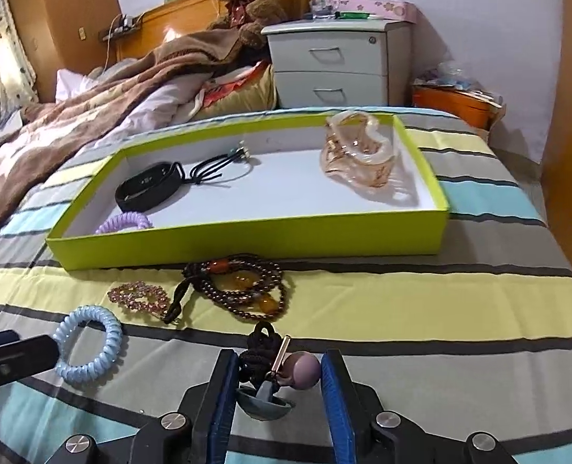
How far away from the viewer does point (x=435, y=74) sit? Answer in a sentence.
Relative to the camera, point (x=435, y=74) sits at a depth of 107.4 centimetres.
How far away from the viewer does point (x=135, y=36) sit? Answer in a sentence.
Relative to the camera, point (x=135, y=36) sits at a depth of 167.5 centimetres.
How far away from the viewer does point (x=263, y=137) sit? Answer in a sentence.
Relative to the camera, point (x=263, y=137) sits at a depth of 29.8 centimetres.
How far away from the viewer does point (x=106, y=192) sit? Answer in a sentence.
Relative to the camera, point (x=106, y=192) sits at a depth of 28.0 centimetres.
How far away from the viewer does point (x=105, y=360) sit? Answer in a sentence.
Relative to the camera, point (x=105, y=360) sits at a depth of 14.5 centimetres.
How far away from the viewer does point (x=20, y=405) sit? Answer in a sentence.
Relative to the camera, point (x=20, y=405) sits at a depth of 12.7 centimetres.
